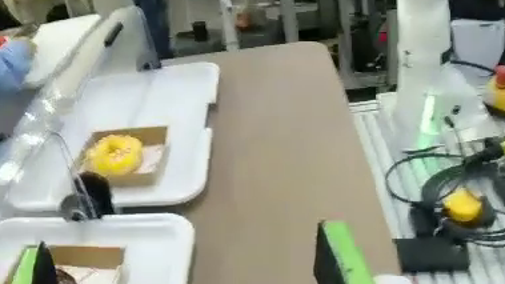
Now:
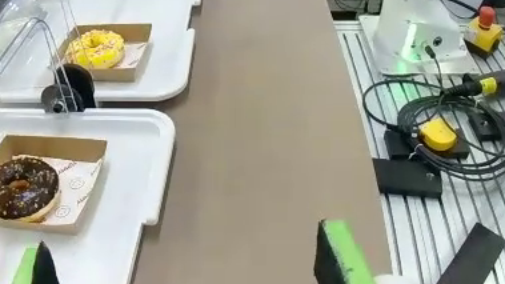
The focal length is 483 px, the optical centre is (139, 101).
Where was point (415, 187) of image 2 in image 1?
[441, 261]
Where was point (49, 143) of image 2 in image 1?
[69, 251]
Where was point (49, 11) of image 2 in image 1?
[65, 121]
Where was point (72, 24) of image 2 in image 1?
[90, 131]
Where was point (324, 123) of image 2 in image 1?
[343, 212]
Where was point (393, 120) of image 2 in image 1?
[417, 197]
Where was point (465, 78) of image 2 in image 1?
[487, 142]
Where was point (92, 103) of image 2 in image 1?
[111, 209]
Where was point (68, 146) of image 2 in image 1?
[87, 253]
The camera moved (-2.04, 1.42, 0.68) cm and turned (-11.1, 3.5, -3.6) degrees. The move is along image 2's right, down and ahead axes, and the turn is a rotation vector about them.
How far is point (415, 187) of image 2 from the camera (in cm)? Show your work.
Match in image 1: (441, 261)
Lens distortion: too large to triangulate
Depth by eye: about 64.2 cm
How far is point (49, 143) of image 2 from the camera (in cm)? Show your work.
Match in image 1: (69, 251)
Lens distortion: too large to triangulate
Depth by eye: about 59.4 cm
